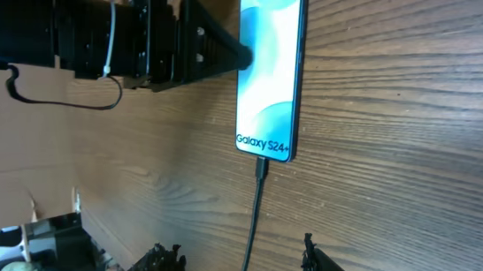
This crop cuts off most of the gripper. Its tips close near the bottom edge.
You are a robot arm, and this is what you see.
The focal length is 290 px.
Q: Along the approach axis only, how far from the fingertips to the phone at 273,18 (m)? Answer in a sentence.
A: Along the tool axis, the phone at 273,18 sits beyond the tool tip by 0.214 meters.
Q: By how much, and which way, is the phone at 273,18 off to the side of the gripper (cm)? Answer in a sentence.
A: Taken left-right from the claw, the phone at 273,18 is located 2.7 centimeters right.
